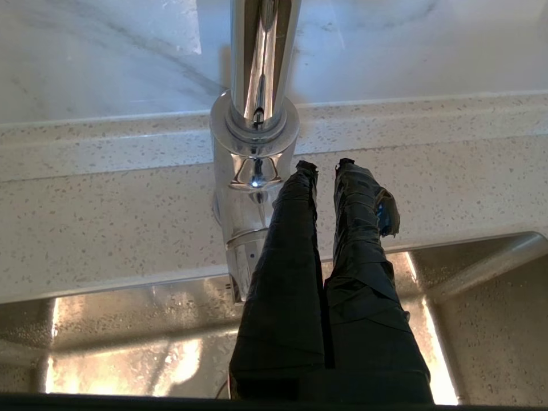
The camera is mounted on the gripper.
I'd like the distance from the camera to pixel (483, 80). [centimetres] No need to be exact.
28 centimetres.

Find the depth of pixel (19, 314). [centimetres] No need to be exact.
26 centimetres.

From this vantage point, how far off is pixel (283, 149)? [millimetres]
184 millimetres.

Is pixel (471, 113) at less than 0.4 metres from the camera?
Yes.

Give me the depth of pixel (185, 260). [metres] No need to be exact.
0.25 metres.

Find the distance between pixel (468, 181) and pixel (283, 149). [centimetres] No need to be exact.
20 centimetres.

